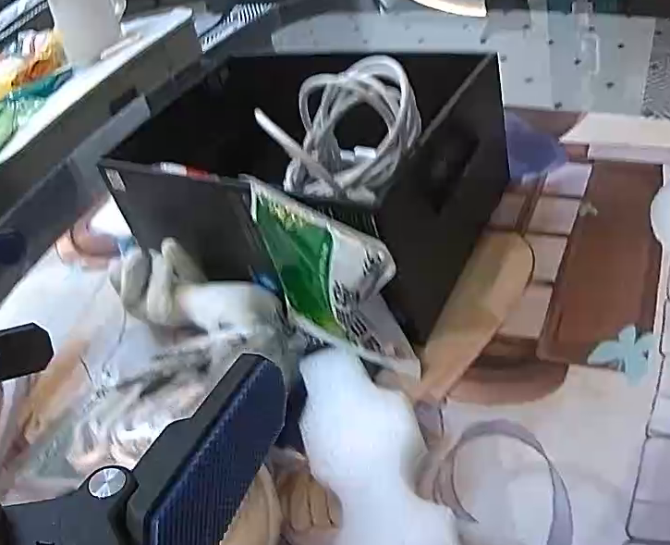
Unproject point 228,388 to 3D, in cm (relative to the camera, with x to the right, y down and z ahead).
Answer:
(-2.1, 2.1, 10.4)

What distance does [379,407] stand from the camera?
0.190 metres

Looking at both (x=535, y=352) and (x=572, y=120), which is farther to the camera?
(x=572, y=120)

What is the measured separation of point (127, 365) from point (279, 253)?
0.118 metres

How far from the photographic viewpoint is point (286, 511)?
7.72 inches

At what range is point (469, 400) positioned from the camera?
206 mm

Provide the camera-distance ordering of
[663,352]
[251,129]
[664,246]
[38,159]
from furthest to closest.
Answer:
[38,159]
[251,129]
[664,246]
[663,352]

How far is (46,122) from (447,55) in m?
0.922

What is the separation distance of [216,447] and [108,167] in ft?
0.720

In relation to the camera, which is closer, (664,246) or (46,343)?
(46,343)

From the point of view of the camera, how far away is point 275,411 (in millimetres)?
114

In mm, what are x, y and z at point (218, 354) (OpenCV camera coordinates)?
(-41, 28, 194)

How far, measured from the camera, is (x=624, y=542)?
14.7cm

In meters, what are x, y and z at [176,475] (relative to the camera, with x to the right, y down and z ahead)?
(-0.026, 0.031, 0.082)

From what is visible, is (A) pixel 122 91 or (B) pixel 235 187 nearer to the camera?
(B) pixel 235 187

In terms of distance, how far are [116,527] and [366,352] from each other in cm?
16.2

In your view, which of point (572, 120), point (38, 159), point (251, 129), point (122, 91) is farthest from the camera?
point (122, 91)

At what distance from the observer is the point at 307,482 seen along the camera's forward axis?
0.664ft

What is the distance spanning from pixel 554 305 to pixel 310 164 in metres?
0.116

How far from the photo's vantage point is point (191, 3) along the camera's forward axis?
263.2 centimetres

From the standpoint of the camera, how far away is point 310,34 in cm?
61.9

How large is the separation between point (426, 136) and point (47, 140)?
94.8 centimetres

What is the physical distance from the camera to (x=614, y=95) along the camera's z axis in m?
0.354
